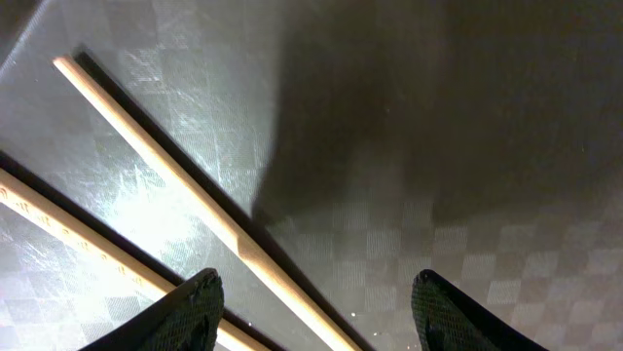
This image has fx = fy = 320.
Q1. How far does the camera sit from point (26, 67)? Answer in cm.
A1. 9.1 centimetres

Q2. What's the z-distance of point (434, 167) from the camera? Answer in cm.
A2. 10.6 centimetres

Q3. How far back from the lens is point (243, 230)? Answer in cm.
A3. 11.2 centimetres

Q4. How far is point (74, 209) from where the picture was taken? Answer in cm.
A4. 10.7 centimetres

Q5. What is the Euclidean distance between point (26, 67) and point (434, 167)? Answer in cm.
A5. 12.8 centimetres

Q6. how far away is point (243, 230) from point (344, 234)
Answer in cm.
A6. 3.6 centimetres

Q7. What's the z-distance of point (113, 210) from the camera? Answer in cm.
A7. 10.8 centimetres

Q8. Estimate the distance from the camera to point (344, 234). Answer in cm.
A8. 11.4 centimetres

